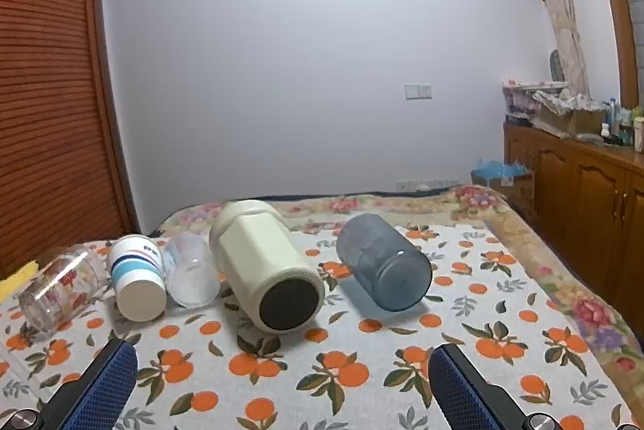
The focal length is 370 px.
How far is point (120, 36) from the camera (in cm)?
202.3
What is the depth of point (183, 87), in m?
2.141
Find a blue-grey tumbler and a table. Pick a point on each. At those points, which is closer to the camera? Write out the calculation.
Blue-grey tumbler: at (382, 262), depth ~ 31.5 cm
Table: at (551, 361), depth ~ 22.4 cm
Depths: 22.4 < 31.5
Closer to the camera: table
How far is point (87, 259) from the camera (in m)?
0.387
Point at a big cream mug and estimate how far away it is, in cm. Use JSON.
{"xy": [266, 265], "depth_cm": 29.8}
